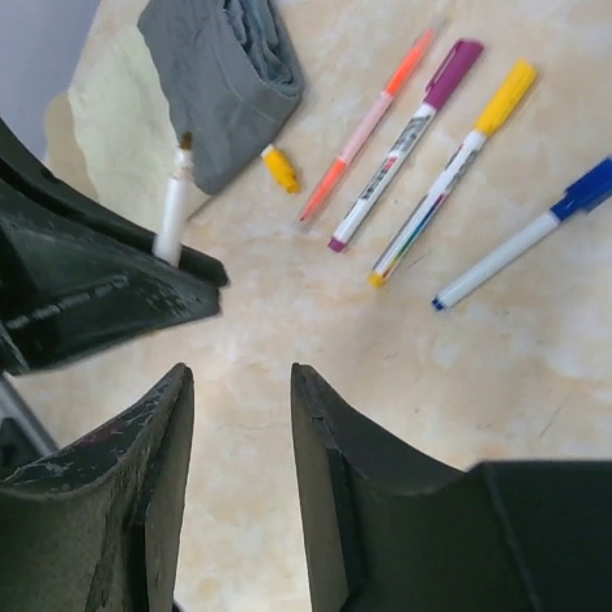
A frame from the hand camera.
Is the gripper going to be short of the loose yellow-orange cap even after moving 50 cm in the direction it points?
Nope.
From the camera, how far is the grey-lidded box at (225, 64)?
Approximately 36.3 cm.
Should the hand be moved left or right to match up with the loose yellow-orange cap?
Right.
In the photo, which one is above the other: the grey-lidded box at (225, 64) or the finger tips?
The grey-lidded box at (225, 64).
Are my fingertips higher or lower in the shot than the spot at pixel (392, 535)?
Higher.
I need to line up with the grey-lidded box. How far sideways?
Left 1.8 cm.
